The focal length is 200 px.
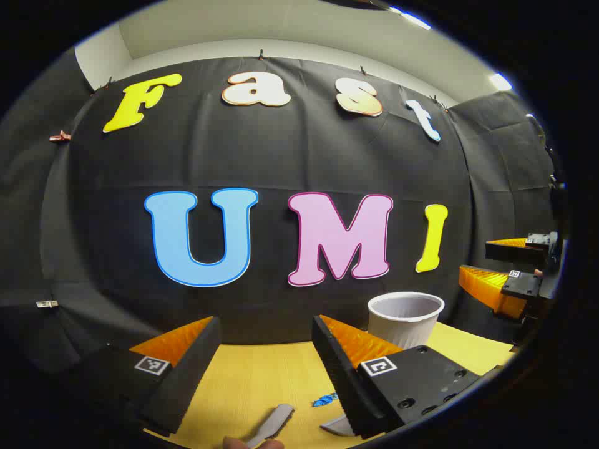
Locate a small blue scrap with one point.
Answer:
(324, 400)

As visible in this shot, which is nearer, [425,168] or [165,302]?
[165,302]

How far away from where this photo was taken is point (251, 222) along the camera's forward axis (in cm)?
45.1

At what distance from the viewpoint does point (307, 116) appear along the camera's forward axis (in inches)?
20.19

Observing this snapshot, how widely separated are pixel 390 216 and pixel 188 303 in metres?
0.635

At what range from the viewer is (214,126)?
1.448 ft

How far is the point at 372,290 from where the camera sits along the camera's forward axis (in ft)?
1.849

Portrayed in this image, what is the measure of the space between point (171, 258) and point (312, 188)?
0.399 m

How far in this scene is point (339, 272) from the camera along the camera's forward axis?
0.520 metres

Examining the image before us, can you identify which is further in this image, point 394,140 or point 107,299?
point 394,140

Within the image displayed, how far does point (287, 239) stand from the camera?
478 millimetres

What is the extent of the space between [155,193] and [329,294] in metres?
0.552

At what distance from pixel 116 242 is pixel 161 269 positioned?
0.159m

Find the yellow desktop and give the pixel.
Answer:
(256,380)

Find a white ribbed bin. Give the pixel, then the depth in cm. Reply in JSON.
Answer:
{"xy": [404, 318], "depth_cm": 34.6}

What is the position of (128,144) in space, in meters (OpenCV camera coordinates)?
(-0.478, -0.273, 0.372)

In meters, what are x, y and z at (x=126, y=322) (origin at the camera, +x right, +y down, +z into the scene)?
(-0.519, 0.354, 0.370)

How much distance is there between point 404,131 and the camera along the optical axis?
0.603m

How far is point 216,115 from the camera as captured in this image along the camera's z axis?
445 mm
